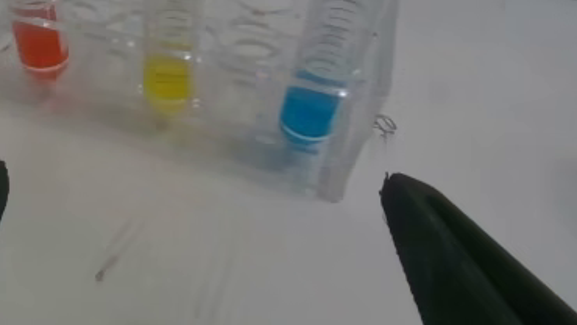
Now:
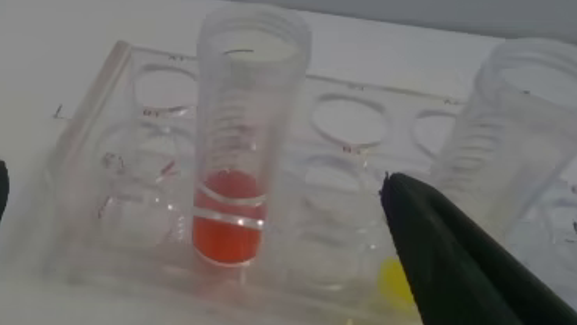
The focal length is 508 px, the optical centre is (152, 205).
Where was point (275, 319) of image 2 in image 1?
[82, 126]
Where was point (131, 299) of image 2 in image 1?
out of view
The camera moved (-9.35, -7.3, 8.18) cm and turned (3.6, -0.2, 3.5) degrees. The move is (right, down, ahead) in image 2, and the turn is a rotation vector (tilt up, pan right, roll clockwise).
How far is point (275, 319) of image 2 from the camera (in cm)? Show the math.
Same point in image 1: (82, 126)
Lens distortion: small
Without the rotation = (82, 126) rotated by (-3.6, 0.2, -3.5) degrees = (81, 163)
Shift in x = 81 - 275 = -194 px
Pixels from centre = 81 - 152 = -71 px
Depth = (focal length · move right - pixels from centre · move ahead) / shift = (508 · (-9.35) - (-71) · 8.18) / (-194) = (-4749.8 - (-580.78)) / (-194) = -4169.02 / (-194) = 21.5 cm
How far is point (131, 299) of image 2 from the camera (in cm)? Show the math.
Same point in image 1: out of view, so can't triangulate
Estimated depth ≈ 22.2 cm
